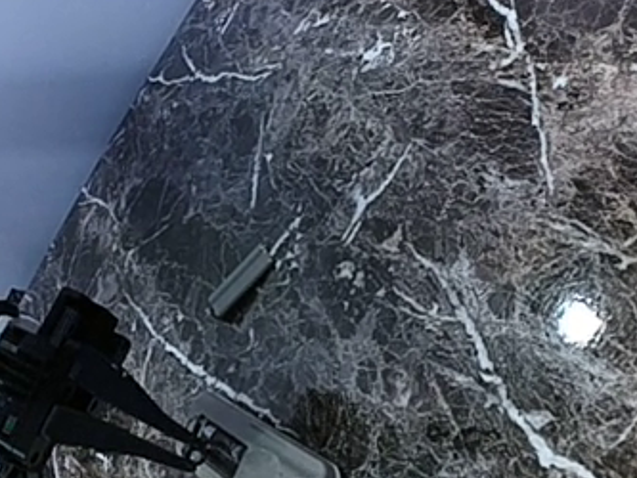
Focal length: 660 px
farther object (the spot at (360, 308) | the spot at (60, 226)): the spot at (60, 226)
the spot at (2, 331) observed depth: 24.7cm
depth reading for the spot at (364, 215): 39.0cm
the spot at (276, 102) z distance from camera: 51.6cm
